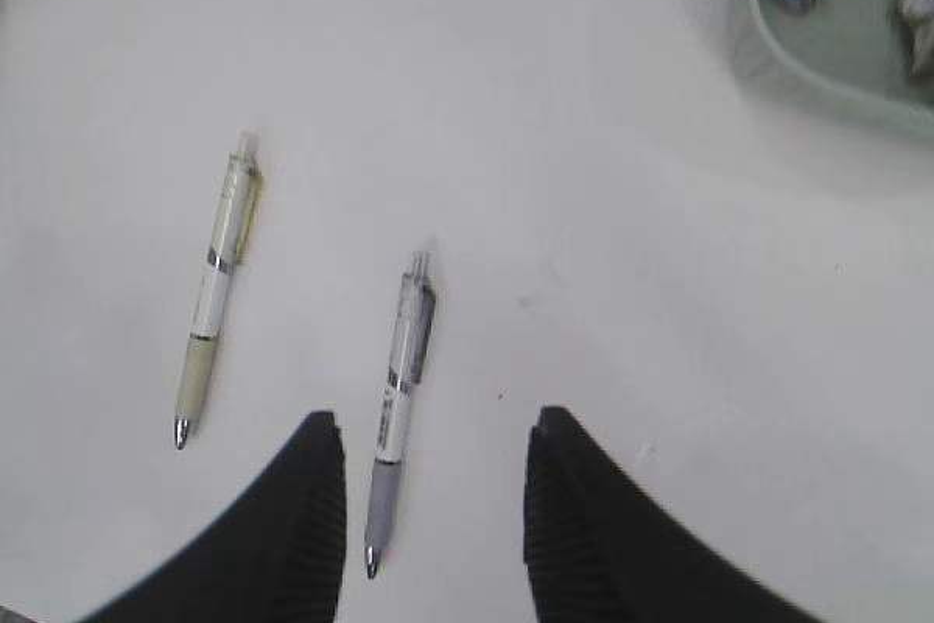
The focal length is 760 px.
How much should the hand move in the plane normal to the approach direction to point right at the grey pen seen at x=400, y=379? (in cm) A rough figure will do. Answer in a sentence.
Move 1 cm left and 11 cm down.
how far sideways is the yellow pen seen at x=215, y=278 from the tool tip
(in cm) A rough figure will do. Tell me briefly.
From here, 9 cm left.
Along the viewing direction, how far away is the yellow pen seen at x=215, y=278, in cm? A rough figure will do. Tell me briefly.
Approximately 35 cm.
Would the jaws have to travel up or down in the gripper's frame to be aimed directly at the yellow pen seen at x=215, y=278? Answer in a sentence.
Move the gripper down.
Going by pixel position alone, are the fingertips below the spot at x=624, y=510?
No.
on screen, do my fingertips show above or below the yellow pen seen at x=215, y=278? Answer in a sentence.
The fingertips appear below the yellow pen seen at x=215, y=278 in the photo.
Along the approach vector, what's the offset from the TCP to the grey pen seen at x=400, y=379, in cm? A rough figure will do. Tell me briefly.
Approximately 18 cm.
